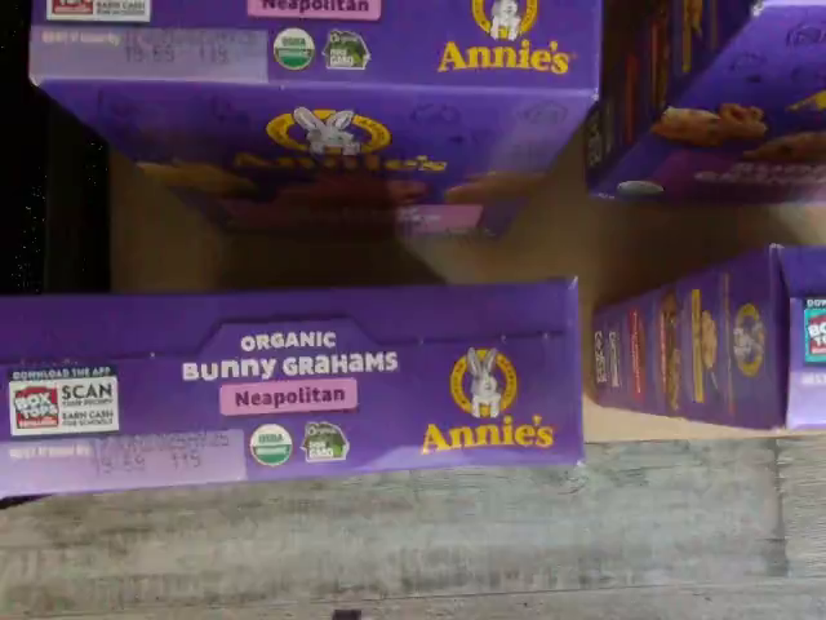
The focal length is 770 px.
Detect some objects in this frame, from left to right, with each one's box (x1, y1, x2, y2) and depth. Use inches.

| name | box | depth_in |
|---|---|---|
| purple cracker box | [0, 280, 583, 497] | 7.0 |
| purple cracker box | [30, 0, 601, 234] | 8.0 |
| brown cardboard box | [111, 141, 826, 442] | 15.3 |
| purple cracker box | [586, 0, 826, 203] | 10.0 |
| purple cracker box | [594, 245, 826, 429] | 8.1 |

